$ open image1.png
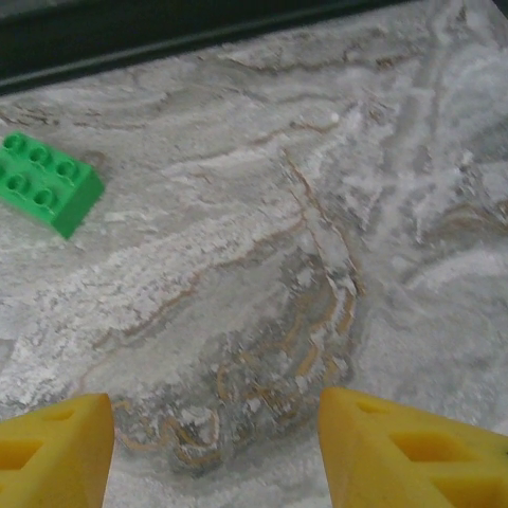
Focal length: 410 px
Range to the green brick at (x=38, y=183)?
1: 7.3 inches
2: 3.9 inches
1
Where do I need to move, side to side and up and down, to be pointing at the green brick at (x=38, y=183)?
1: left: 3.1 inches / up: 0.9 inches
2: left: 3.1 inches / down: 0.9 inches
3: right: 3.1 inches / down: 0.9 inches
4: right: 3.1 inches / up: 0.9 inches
1
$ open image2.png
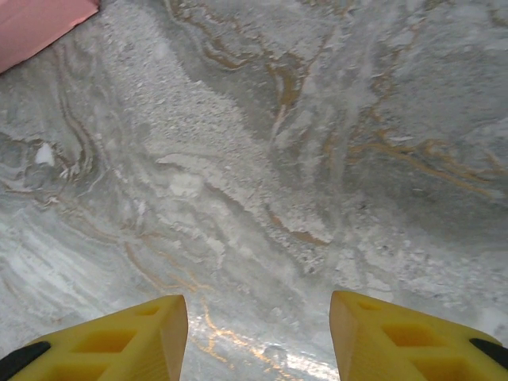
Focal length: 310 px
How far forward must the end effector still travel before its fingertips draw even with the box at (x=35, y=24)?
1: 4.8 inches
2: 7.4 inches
2
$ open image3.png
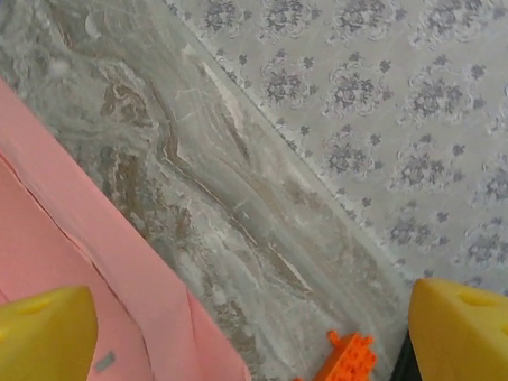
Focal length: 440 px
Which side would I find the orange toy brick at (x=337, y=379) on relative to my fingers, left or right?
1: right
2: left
1
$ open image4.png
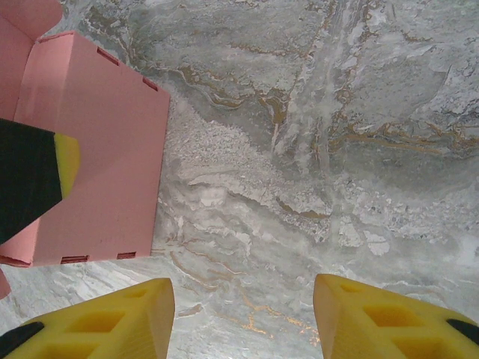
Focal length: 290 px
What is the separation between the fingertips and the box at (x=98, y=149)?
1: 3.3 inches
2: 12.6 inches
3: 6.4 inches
3
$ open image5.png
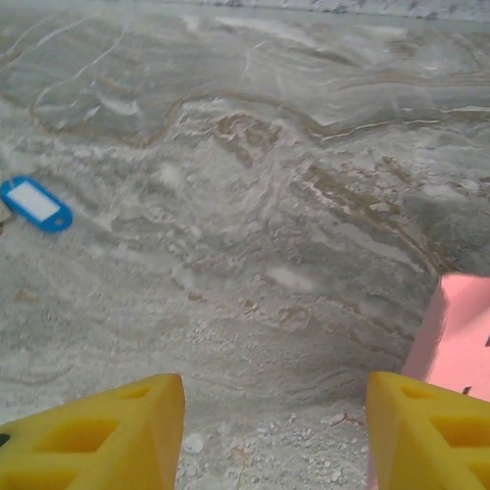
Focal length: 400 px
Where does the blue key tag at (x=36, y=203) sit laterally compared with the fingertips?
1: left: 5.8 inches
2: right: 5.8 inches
1
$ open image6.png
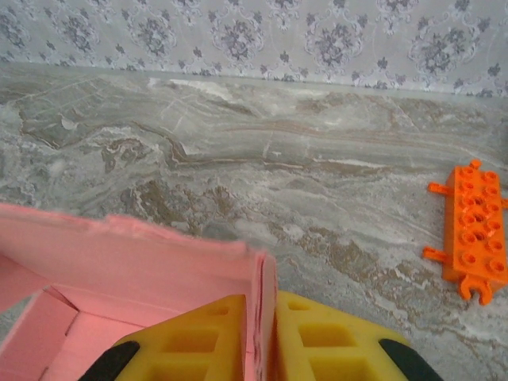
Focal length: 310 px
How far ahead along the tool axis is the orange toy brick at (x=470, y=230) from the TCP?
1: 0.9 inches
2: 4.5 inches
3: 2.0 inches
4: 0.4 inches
2
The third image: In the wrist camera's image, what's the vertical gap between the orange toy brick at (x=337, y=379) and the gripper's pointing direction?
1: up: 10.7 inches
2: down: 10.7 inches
2
